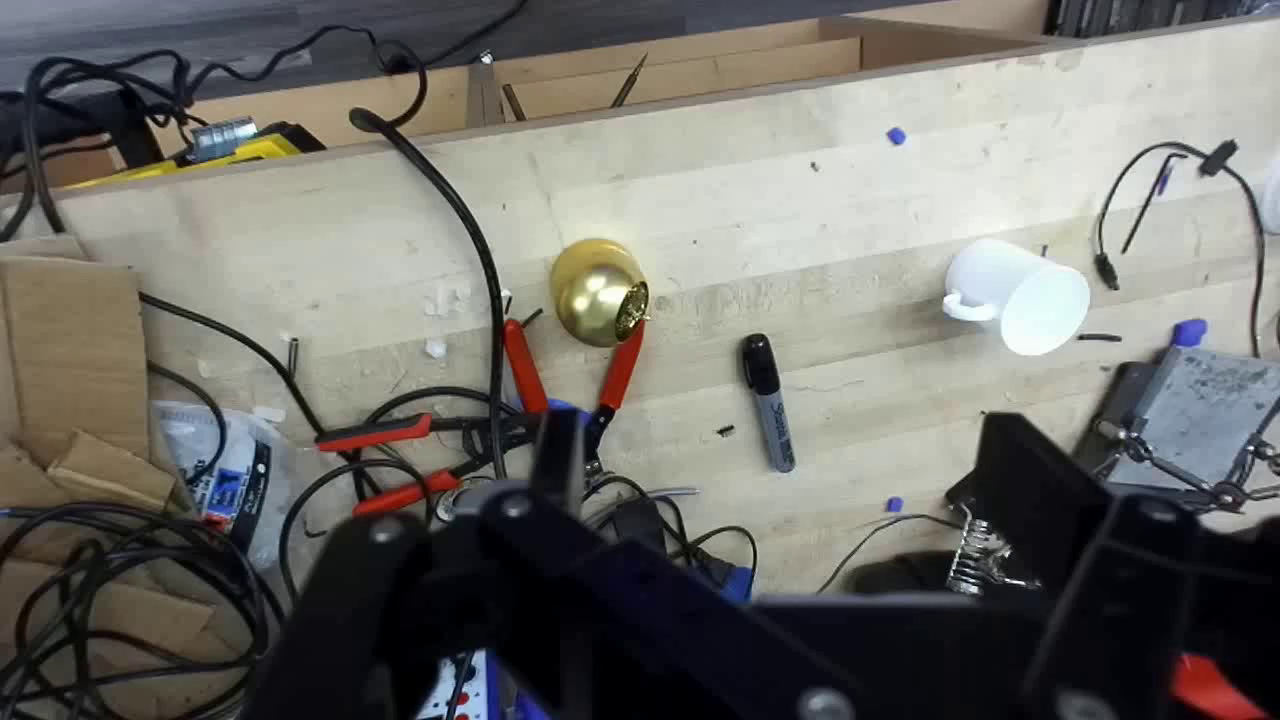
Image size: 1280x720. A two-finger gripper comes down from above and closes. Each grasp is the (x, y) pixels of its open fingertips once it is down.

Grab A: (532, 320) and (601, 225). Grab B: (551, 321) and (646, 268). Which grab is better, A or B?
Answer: B

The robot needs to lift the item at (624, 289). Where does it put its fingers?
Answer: [[546, 307], [654, 286]]

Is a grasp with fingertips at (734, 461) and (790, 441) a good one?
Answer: No

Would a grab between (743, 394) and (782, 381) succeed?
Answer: Yes

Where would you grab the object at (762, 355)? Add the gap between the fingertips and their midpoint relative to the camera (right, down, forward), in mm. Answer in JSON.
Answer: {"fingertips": [[745, 410], [789, 395]], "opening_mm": 40, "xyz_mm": [107, 35, 632]}

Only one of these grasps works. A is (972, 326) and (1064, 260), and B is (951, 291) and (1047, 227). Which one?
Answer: A

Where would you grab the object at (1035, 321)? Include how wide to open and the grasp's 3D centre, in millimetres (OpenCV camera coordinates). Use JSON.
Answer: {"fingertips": [[986, 345], [1053, 246]], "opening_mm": 88, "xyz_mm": [290, -50, 568]}

